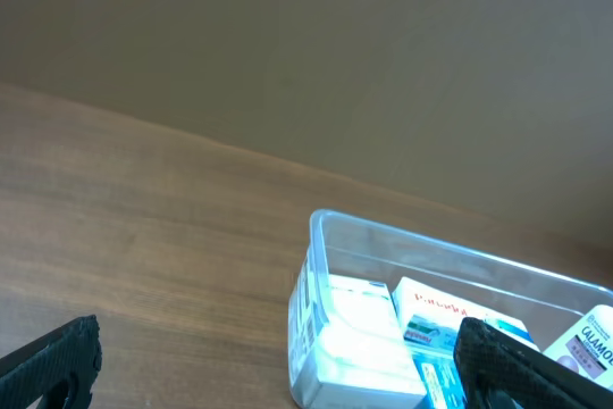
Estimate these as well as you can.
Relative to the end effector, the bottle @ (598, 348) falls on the right.
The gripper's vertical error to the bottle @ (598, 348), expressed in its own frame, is 0.169 m down.
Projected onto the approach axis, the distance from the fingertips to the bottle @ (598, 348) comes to 0.151 m.
